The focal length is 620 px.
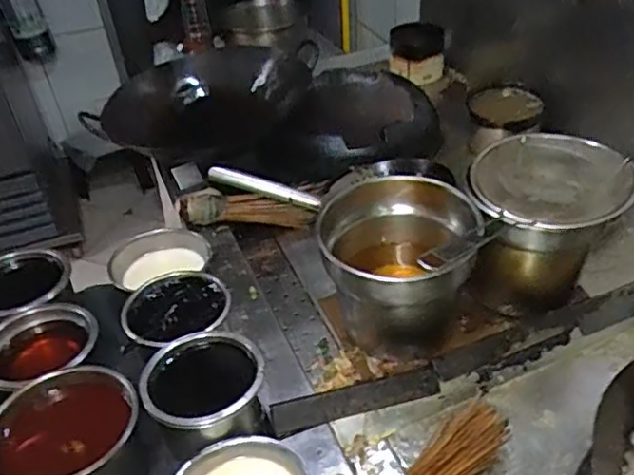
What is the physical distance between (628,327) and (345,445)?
50.3cm

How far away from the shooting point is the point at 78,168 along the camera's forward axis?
8.311 feet

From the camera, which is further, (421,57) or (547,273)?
(421,57)

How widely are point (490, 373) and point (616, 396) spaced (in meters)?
0.24

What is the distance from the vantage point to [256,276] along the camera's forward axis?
1.13 metres

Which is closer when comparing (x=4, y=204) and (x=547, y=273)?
(x=547, y=273)

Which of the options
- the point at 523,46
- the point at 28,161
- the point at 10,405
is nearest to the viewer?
the point at 10,405

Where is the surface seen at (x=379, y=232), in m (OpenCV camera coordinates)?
(0.102, -0.008, 1.011)

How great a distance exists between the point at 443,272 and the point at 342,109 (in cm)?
84.8

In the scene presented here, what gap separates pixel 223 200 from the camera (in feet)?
4.06

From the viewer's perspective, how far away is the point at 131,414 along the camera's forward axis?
2.493 feet

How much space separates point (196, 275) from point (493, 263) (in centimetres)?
46.4

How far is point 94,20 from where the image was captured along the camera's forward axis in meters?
2.09

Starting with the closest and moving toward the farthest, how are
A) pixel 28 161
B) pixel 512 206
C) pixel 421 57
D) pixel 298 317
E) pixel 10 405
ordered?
pixel 10 405 → pixel 512 206 → pixel 298 317 → pixel 421 57 → pixel 28 161

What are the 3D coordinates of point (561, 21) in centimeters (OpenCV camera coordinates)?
(54.0, -47.7, 137.4)

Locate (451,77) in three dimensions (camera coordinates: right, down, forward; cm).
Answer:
(37.9, -44.9, 175.3)

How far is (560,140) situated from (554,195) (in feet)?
0.34

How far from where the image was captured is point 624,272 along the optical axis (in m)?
1.08

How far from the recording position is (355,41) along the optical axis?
9.112 ft

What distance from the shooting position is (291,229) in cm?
125.7

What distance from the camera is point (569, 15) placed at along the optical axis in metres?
1.35

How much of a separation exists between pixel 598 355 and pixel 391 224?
384mm

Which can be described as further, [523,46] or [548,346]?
[523,46]
